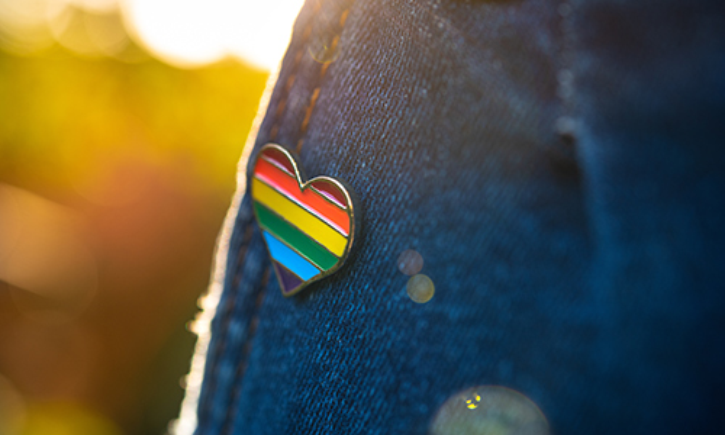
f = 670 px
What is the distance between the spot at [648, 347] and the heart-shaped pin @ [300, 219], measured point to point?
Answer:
My estimate is 55 mm.
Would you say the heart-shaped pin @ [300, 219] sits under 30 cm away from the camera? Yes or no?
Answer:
yes
